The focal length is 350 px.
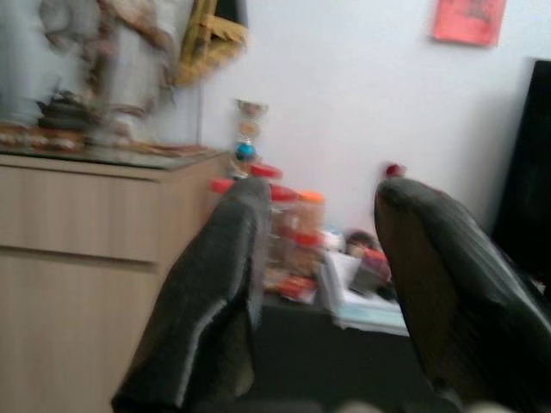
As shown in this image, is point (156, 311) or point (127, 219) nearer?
point (156, 311)

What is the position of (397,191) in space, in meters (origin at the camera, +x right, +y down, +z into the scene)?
(0.030, -0.002, 0.084)

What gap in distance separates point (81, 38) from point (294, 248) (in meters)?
0.738

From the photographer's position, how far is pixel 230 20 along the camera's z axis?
1.016 metres

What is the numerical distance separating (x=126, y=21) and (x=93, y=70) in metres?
0.146

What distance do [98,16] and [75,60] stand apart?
150 mm

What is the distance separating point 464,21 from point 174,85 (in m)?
0.872

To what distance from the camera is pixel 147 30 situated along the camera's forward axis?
84.8cm

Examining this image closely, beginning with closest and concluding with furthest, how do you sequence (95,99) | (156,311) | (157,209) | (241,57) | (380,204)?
(156,311), (380,204), (157,209), (95,99), (241,57)

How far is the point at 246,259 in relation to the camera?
0.062 metres

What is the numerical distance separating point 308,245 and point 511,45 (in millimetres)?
827

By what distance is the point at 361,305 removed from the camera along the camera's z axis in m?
0.761

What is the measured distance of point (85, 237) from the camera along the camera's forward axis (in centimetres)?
61.5

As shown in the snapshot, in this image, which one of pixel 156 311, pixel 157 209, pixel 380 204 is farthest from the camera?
pixel 157 209

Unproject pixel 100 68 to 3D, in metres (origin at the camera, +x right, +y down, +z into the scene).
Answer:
(-0.425, -0.318, 0.850)

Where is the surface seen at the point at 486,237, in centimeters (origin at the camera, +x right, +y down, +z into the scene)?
(4.0, 0.7, 6.6)

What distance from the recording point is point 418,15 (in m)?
1.009

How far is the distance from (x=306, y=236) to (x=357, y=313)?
255mm

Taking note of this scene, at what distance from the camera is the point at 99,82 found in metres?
0.857

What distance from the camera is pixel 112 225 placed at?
0.609 m

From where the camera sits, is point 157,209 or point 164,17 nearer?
point 157,209

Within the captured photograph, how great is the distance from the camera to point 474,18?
100.3cm

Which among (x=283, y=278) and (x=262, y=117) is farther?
(x=262, y=117)
